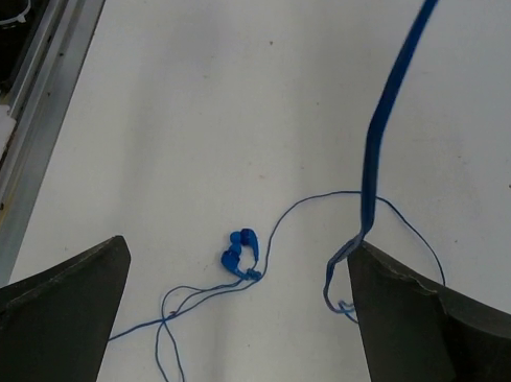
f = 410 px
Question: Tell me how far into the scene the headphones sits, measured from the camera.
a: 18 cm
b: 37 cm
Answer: b

